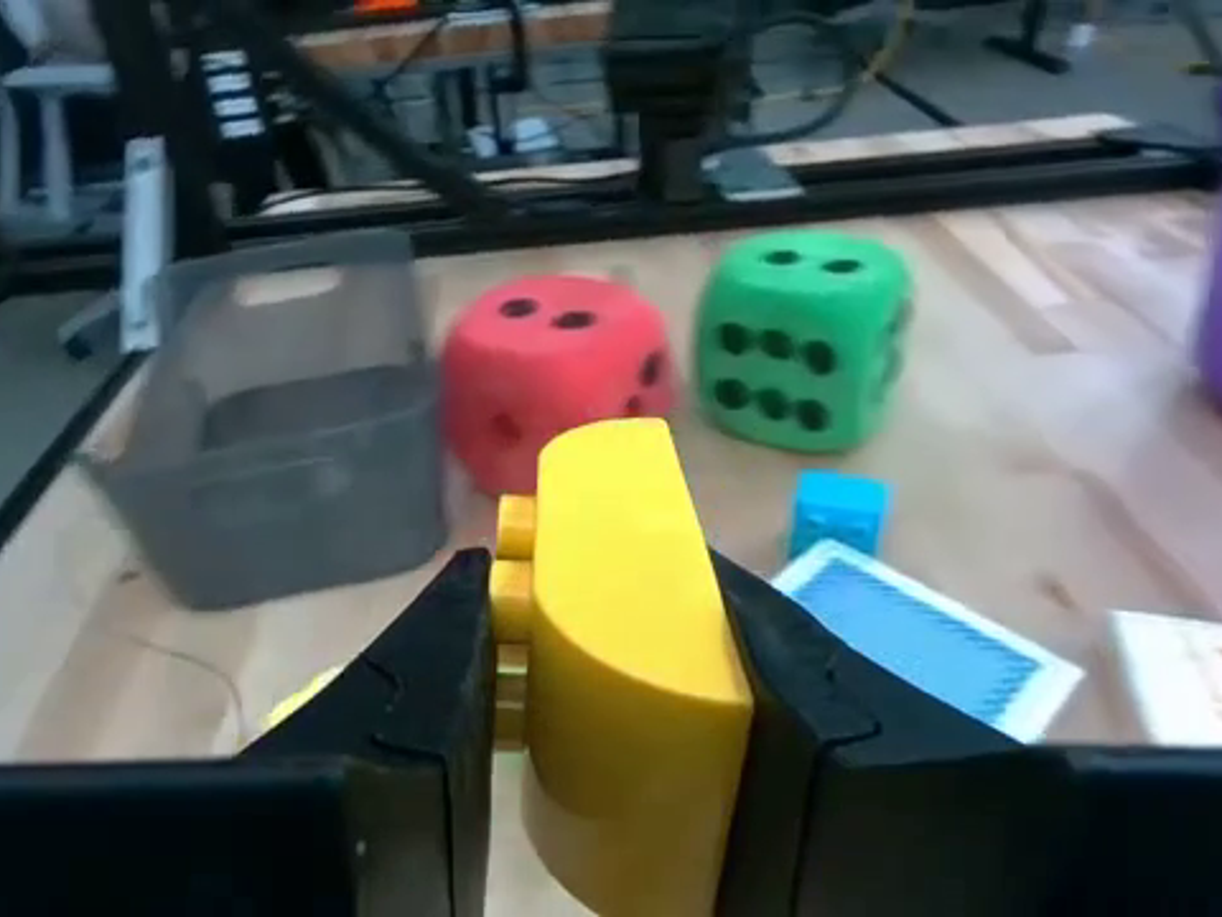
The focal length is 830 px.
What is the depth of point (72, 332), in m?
0.598
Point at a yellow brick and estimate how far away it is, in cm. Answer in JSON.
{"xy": [619, 625], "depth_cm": 8.2}
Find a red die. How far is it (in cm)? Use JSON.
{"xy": [556, 380], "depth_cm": 32.5}
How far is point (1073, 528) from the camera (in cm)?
32.7
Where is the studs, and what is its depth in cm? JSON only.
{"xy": [512, 599], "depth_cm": 9.0}
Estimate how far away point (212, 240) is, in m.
0.600
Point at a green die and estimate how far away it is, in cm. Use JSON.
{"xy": [803, 334], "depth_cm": 34.7}
